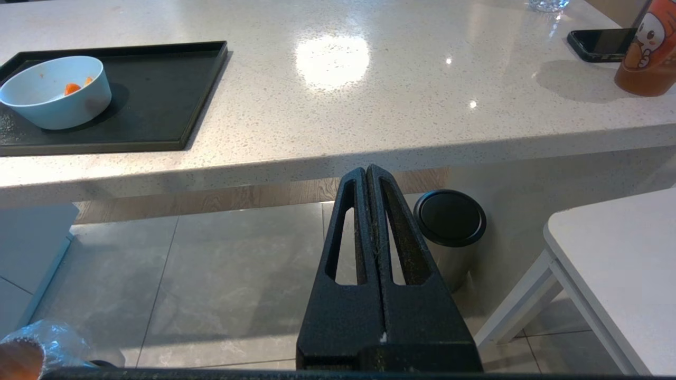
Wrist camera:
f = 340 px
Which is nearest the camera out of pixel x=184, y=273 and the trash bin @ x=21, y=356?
the trash bin @ x=21, y=356
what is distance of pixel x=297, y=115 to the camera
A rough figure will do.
0.44 m
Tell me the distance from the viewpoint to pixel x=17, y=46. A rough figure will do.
0.61 m
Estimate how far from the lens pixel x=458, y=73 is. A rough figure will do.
0.48 m
